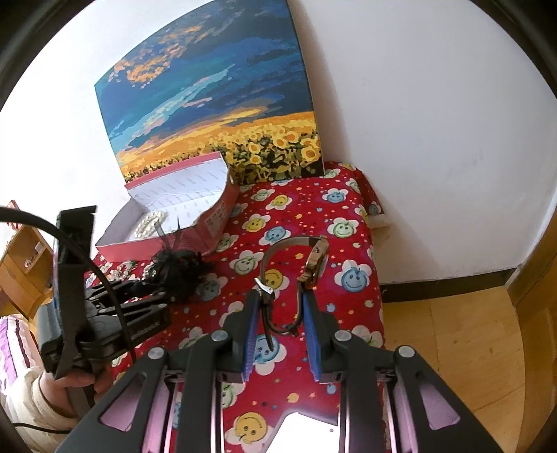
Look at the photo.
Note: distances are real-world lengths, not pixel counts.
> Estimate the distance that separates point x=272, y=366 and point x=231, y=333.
I'd say 0.106 meters.
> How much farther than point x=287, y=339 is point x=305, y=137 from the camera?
Point x=305, y=137 sits 0.154 meters further back.
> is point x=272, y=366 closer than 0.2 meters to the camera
yep
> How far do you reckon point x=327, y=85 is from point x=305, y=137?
About 0.111 meters apart.
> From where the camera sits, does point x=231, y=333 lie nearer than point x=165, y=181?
yep
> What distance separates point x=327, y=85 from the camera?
Roughly 0.295 meters from the viewpoint.
